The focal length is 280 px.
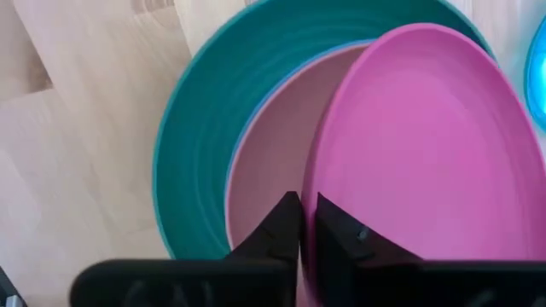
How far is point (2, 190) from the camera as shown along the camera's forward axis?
189 millimetres

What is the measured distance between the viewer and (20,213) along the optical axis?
19.5 centimetres

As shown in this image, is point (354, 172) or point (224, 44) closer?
point (354, 172)

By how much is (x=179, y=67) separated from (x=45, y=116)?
0.095 metres

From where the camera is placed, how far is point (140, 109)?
0.196 metres

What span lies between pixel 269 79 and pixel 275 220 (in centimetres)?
12.0

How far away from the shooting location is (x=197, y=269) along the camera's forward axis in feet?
0.113

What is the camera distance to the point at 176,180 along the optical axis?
168 mm

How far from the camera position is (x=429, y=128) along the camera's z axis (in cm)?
14.6

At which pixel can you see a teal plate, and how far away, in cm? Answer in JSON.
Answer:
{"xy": [200, 128], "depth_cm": 16.8}

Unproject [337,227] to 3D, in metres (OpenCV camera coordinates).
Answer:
(0.017, 0.019, 0.074)

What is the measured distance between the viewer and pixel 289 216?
0.266 feet

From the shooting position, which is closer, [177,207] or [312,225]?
[312,225]

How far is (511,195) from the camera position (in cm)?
16.7

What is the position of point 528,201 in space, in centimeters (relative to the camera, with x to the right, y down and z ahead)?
(15.5, 2.8, 16.7)

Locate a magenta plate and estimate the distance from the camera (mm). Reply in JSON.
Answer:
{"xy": [409, 145], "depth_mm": 139}

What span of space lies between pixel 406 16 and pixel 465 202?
0.120 metres

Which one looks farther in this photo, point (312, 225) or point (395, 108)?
point (395, 108)

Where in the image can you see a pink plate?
(273, 162)

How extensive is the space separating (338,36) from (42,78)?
0.640 feet
